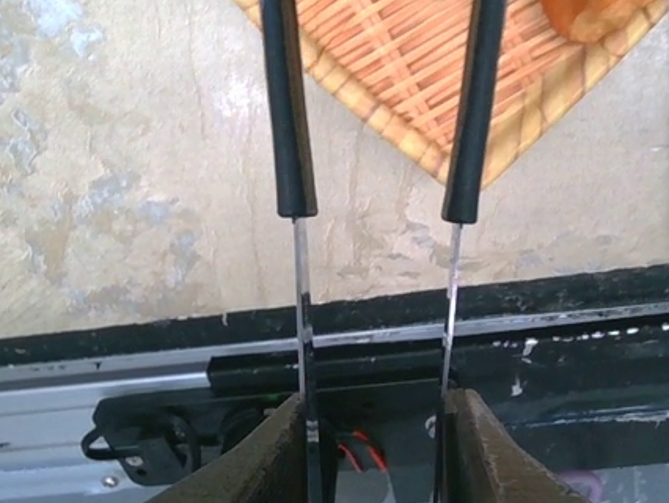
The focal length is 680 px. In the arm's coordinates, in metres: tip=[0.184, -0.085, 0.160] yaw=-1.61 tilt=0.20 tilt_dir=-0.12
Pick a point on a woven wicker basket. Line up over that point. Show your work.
Woven wicker basket: at (382, 10)
Where the gripper would land: (393, 158)
Error right in the picture ≈ -0.004 m
Error up in the picture ≈ 0.046 m
Picture right, in the arm's axes = (cos(yaw), sin(yaw)) = (cos(-1.61), sin(-1.61)) = (-0.039, -0.999)
Picture up, in the arm's axes = (-sin(yaw), cos(yaw)) = (0.999, -0.039)
Move = error right × picture right + error up × picture up = -0.004 × (-0.039, -0.999) + 0.046 × (0.999, -0.039) = (0.046, 0.002) m
Target = tip + move = (0.184, -0.085) + (0.046, 0.002) = (0.230, -0.083) m
Distance to move = √(0.046² + 0.002²) = 0.046 m
Already lined up (within 0.02 m)? 0.046 ≥ 0.02, so no
